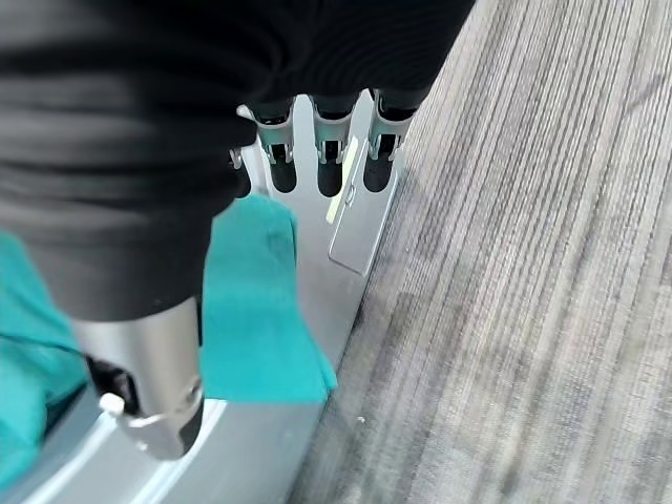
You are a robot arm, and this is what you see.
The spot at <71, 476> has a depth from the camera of 0.218 metres.
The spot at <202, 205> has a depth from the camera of 0.064 metres.
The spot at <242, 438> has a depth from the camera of 0.325 metres.
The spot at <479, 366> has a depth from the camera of 0.339 metres.
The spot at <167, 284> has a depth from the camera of 0.065 metres.
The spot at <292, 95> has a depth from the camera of 0.084 metres.
